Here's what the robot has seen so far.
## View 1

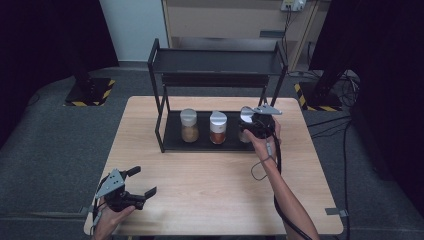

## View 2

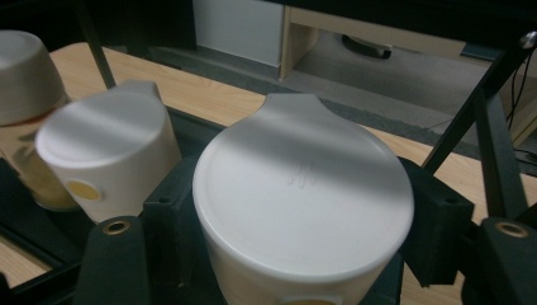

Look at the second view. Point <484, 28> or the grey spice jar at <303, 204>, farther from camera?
Point <484, 28> is more distant.

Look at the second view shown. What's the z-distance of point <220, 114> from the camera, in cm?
40.3 centimeters.

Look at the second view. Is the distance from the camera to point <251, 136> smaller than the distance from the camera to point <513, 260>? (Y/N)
N

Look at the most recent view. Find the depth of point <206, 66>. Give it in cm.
Maybe 179.5 centimeters.

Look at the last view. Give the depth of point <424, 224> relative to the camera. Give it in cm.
That's 7.4 centimeters.

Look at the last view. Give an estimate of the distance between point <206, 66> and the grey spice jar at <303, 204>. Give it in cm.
Looks like 186.7 centimeters.

